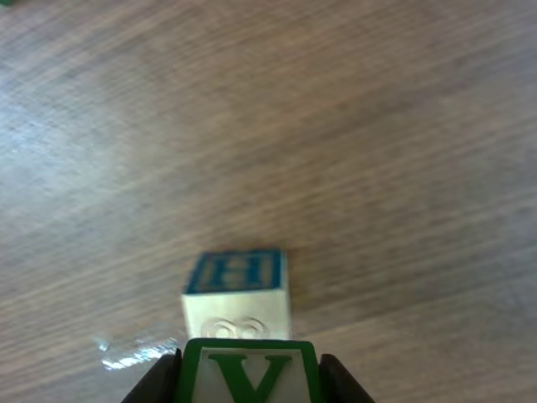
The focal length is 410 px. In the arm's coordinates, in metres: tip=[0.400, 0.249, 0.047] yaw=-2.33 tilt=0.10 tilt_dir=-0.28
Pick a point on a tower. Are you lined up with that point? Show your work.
Tower: pixel (235, 290)
Where the gripper would land: (253, 317)
Offset right in the image ≈ -0.005 m
Offset up in the image ≈ 0.008 m
Image right, in the arm's axes = (cos(yaw), sin(yaw)) = (cos(-2.33), sin(-2.33)) = (-0.688, -0.725)
Image up, in the arm's axes = (-sin(yaw), cos(yaw)) = (0.725, -0.688)
Move = offset right * image right + offset up * image up = -0.005 * (-0.688, -0.725) + 0.008 * (0.725, -0.688) = (0.009, -0.002) m
Target = tip + move = (0.400, 0.249) + (0.009, -0.002) = (0.409, 0.247) m
Length of the move = sqrt(0.009^2 + (-0.002)^2) = 0.009 m
Lined up (within 0.02 m)? 0.009 < 0.02, so yes
